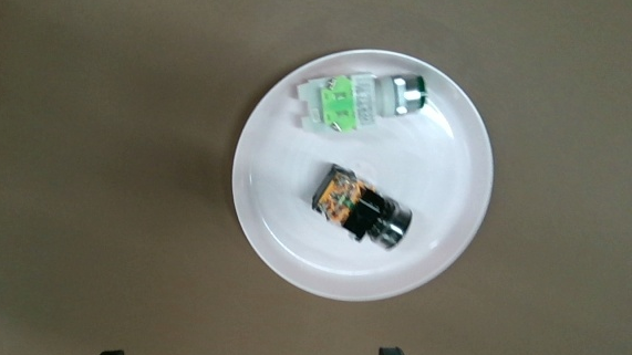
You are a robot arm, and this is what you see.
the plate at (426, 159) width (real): 18.5 centimeters
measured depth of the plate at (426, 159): 31.0 centimeters
